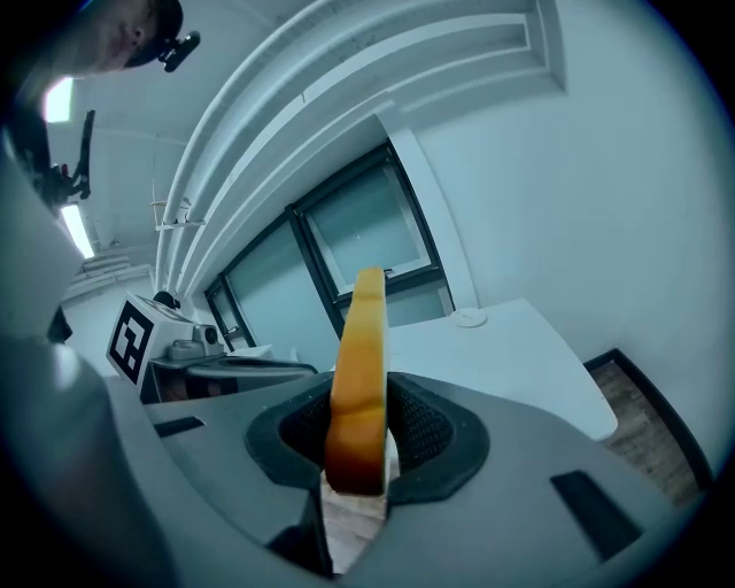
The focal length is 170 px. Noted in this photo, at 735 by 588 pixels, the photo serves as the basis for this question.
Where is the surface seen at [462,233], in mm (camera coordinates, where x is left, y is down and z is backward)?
(-414, -254, -694)

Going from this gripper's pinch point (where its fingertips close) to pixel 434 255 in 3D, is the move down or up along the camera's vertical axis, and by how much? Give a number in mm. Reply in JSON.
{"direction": "up", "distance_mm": 266}

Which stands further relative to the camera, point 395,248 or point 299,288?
point 299,288

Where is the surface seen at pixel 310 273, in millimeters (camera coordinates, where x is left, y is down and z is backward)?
(456, -134, -1320)

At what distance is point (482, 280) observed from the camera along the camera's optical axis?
28.26 inches

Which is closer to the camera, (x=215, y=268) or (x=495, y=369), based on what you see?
(x=495, y=369)

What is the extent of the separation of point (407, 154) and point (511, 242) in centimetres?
60.3

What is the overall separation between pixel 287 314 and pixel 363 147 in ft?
5.300

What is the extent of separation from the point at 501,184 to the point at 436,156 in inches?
11.97

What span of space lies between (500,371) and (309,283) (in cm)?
143.3

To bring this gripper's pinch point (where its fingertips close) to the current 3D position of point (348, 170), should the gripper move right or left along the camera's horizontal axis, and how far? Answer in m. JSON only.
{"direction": "left", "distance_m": 0.125}

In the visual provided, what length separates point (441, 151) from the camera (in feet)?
2.003

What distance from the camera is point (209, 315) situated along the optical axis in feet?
7.777

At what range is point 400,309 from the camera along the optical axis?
1253mm

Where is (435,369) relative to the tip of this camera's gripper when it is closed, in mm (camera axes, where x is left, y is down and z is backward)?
(-201, 174, -352)

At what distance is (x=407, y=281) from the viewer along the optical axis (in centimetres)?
111.7

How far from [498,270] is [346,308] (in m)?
1.063

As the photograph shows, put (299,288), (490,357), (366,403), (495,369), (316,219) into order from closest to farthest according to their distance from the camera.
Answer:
(366,403), (495,369), (490,357), (316,219), (299,288)

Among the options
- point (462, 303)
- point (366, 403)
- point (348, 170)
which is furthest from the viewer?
point (348, 170)

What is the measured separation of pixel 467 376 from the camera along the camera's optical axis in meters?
0.382

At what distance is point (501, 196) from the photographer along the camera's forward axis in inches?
22.81

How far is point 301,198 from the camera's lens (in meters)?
1.203

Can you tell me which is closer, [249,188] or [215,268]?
[249,188]

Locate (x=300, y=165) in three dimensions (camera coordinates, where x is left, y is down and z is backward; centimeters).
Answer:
(39.4, -72.1, -83.6)

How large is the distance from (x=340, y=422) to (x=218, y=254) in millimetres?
2060

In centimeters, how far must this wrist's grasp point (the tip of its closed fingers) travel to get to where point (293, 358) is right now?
208.1

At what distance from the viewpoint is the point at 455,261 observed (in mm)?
711
